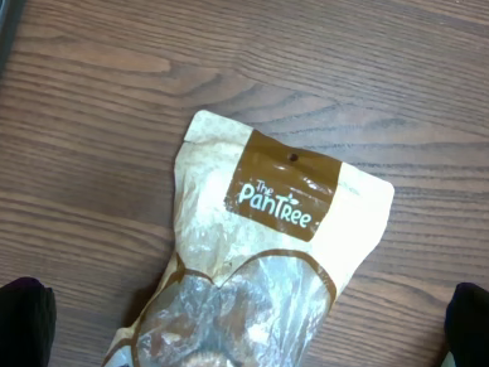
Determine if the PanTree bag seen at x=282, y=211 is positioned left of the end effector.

No.

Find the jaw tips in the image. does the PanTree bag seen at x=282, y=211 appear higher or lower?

Higher.

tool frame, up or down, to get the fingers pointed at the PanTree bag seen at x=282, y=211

Down.

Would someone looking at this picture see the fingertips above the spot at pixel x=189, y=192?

No.

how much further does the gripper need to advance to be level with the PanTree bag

Roughly 16.1cm.

